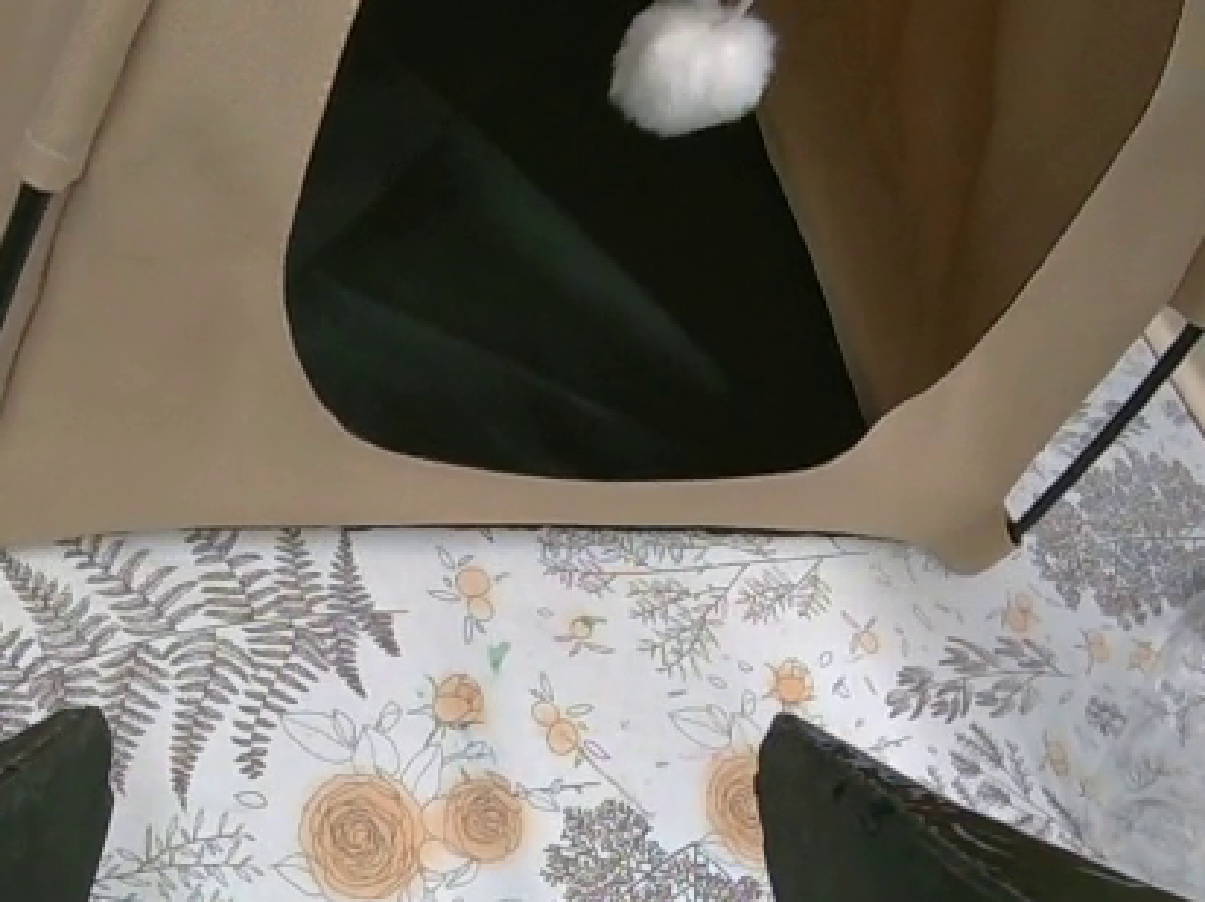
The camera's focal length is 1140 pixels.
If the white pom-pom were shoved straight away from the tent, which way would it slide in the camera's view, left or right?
right
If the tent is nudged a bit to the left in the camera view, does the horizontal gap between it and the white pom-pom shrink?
no
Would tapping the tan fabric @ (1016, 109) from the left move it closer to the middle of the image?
no
